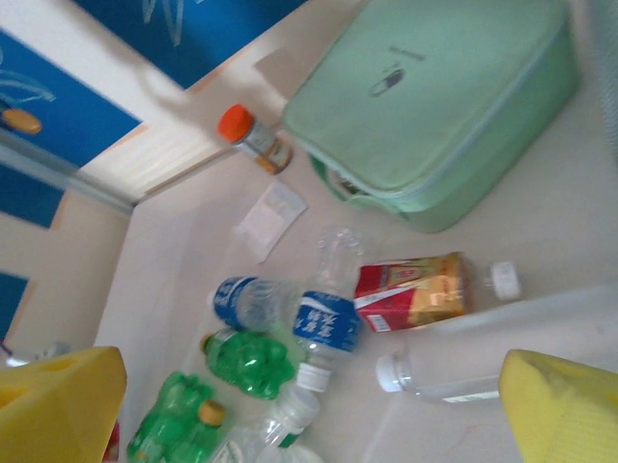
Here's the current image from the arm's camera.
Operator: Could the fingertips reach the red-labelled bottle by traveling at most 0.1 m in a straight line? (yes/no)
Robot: No
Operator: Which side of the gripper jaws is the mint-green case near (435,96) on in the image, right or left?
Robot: Right
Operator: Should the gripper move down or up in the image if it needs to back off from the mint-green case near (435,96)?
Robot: Down
